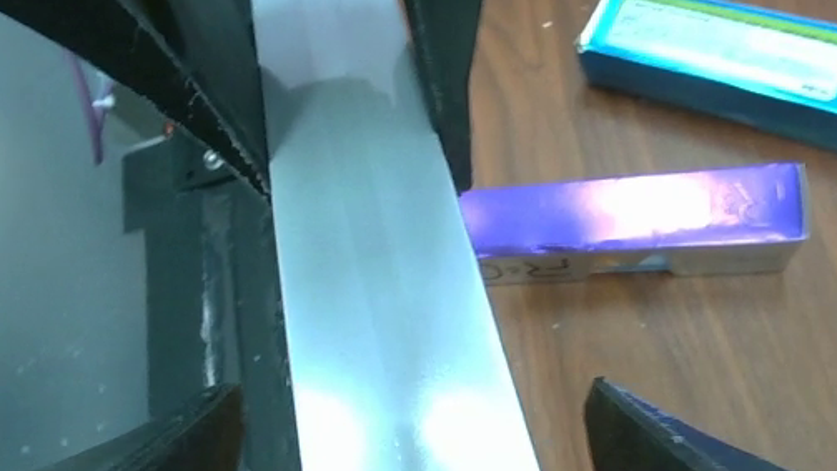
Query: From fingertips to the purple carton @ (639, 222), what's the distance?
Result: Around 21.7 cm to the purple carton @ (639, 222).
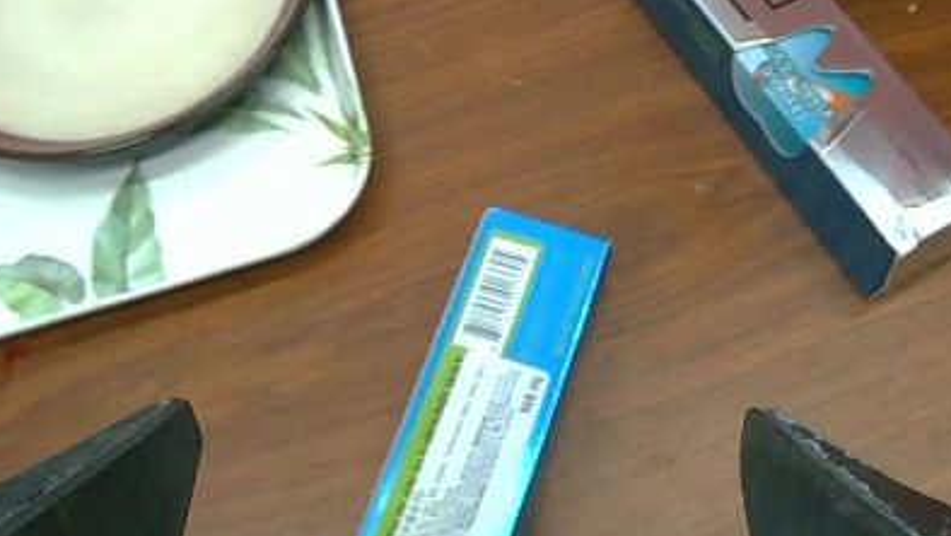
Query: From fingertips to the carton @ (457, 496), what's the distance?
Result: Around 16.3 cm to the carton @ (457, 496).
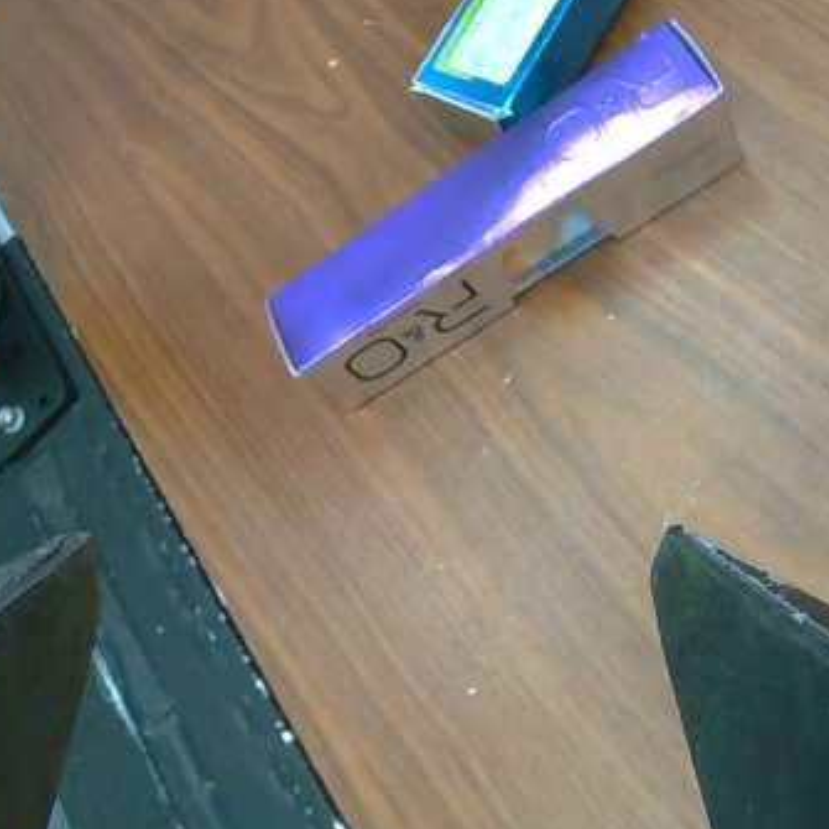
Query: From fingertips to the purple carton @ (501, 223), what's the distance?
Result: Around 23.0 cm to the purple carton @ (501, 223).
